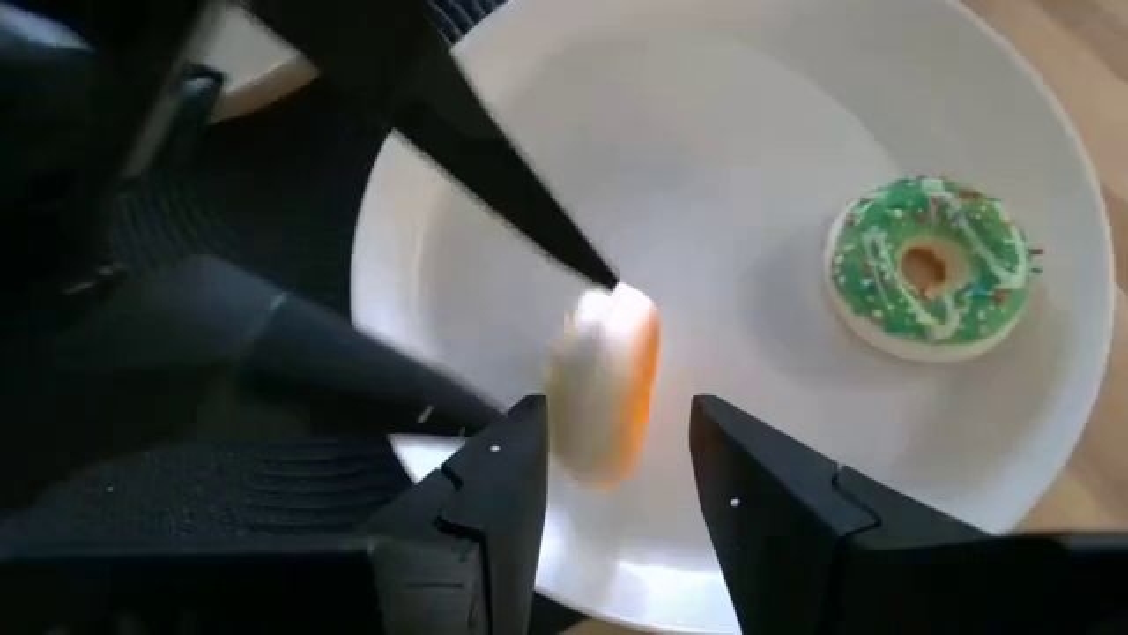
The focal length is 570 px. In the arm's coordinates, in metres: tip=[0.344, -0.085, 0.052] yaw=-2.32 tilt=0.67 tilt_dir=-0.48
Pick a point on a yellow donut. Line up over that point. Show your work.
Yellow donut: at (605, 381)
Going straight down, the gripper lands at: (636, 427)
Gap right in the image ≈ -0.005 m
Gap up in the image ≈ 0.009 m
Image right, in the arm's axes = (cos(yaw), sin(yaw)) = (cos(-2.32), sin(-2.32)) = (-0.681, -0.732)
Image up, in the arm's axes = (-sin(yaw), cos(yaw)) = (0.732, -0.681)
Move = gap right * image right + gap up * image up = -0.005 * (-0.681, -0.732) + 0.009 * (0.732, -0.681) = (0.010, -0.002) m
Target = tip + move = (0.344, -0.085) + (0.010, -0.002) = (0.354, -0.087) m
Distance to move = sqrt(0.010^2 + (-0.002)^2) = 0.010 m
Lined up to begin with (within 0.02 m)? 0.010 < 0.02, so yes
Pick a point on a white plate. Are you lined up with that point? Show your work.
White plate: at (741, 106)
Going straight down, the gripper lands at: (636, 427)
Gap right in the image ≈ 0.033 m
Gap up in the image ≈ 0.104 m
Image right, in the arm's axes = (cos(yaw), sin(yaw)) = (cos(-2.32), sin(-2.32)) = (-0.681, -0.732)
Image up, in the arm's axes = (-sin(yaw), cos(yaw)) = (0.732, -0.681)
Move = gap right * image right + gap up * image up = 0.033 * (-0.681, -0.732) + 0.104 * (0.732, -0.681) = (0.054, -0.095) m
Target = tip + move = (0.344, -0.085) + (0.054, -0.095) = (0.398, -0.180) m
Distance to move = sqrt(0.054^2 + (-0.095)^2) = 0.109 m
Lined up (within 0.02 m)? 0.109 >= 0.02, so no
